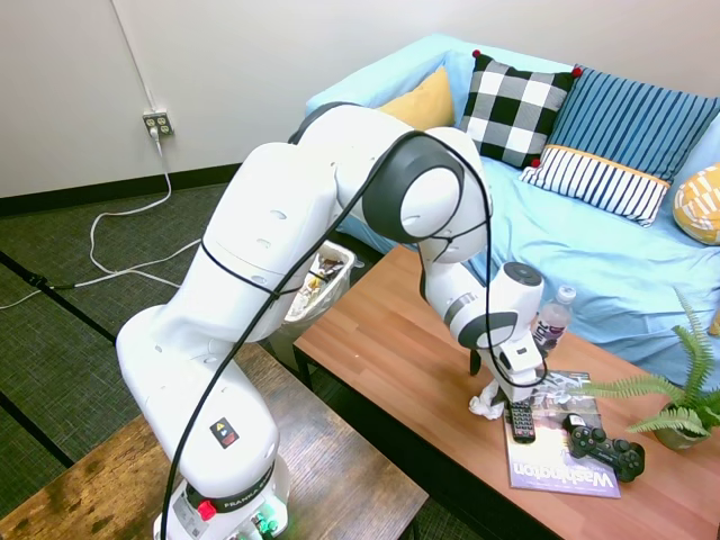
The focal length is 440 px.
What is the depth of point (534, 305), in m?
0.748
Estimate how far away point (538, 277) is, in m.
0.731
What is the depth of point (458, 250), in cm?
56.1
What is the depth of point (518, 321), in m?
0.728
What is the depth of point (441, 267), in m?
0.759
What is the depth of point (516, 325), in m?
0.735
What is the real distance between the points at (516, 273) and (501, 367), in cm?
21.6
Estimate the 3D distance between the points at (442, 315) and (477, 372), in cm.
29.4
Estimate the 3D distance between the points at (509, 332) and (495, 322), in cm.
4.4
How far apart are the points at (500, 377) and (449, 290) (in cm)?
23.1
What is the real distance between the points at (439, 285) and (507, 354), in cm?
17.9
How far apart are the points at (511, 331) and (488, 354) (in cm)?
16.4
